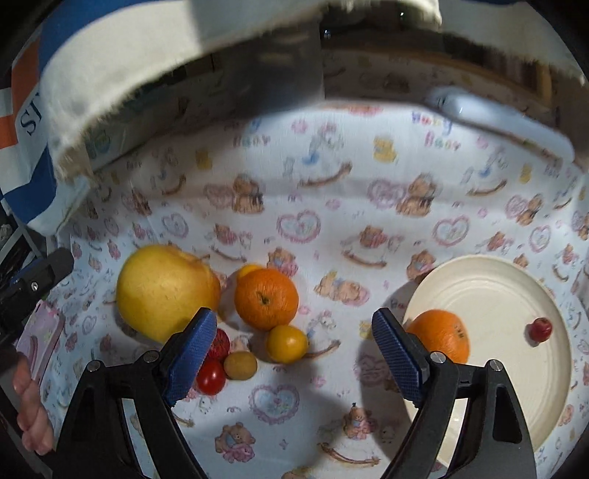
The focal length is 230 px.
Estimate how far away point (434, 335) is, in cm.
10.7
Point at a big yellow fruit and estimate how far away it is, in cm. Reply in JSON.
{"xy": [166, 287], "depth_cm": 12.9}
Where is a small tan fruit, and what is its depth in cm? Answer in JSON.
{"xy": [240, 365], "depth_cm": 13.9}
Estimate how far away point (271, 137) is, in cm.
13.9
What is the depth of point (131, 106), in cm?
14.8
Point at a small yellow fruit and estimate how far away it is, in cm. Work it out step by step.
Pixel: (286, 343)
Endpoints: (265, 344), (309, 344)
Size in the image = 309 - 265 = 44 px
Real size: about 3.0 cm
Depth = focal length * real size / size in the image = 230 * 3.0 / 44 = 15.7 cm
